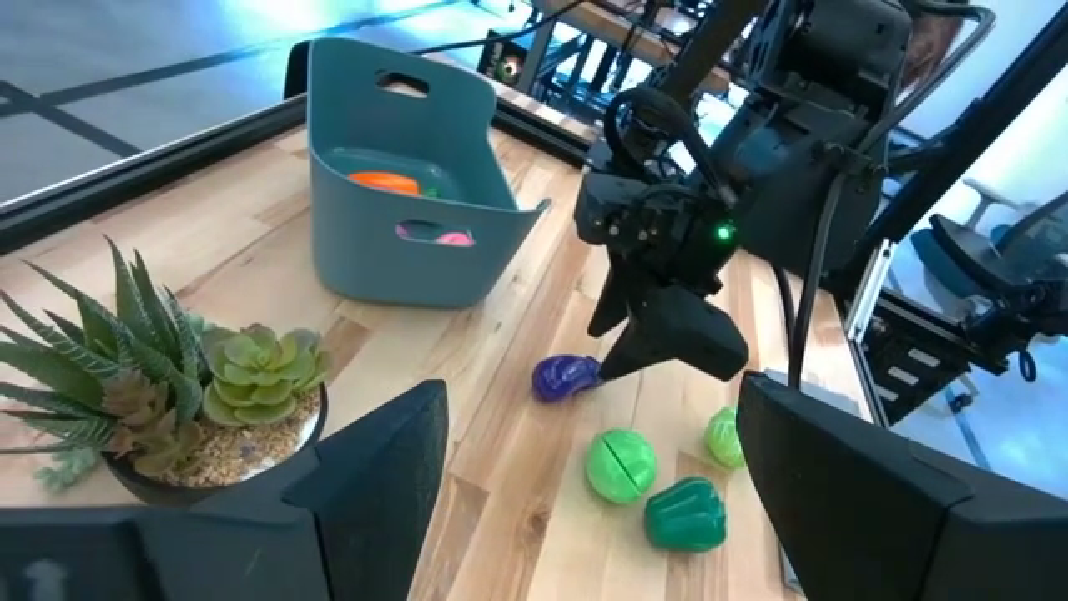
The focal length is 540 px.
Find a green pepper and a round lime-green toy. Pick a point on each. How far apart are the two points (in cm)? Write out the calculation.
Green pepper: at (685, 510), depth ≈ 36.6 cm
Round lime-green toy: at (621, 459), depth ≈ 36.9 cm
Difference across the image ≈ 5.4 cm
Depth difference = 36.9 - 36.6 = 0.3 cm
Straight-line distance = sqrt(difference across the image^2 + depth difference^2) = sqrt(5.4^2 + 0.3^2) = 5.4 cm
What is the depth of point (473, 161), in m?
0.60
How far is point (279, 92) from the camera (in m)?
2.42
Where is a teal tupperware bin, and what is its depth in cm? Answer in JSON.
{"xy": [379, 131], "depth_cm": 59.5}
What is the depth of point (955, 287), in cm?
246.7
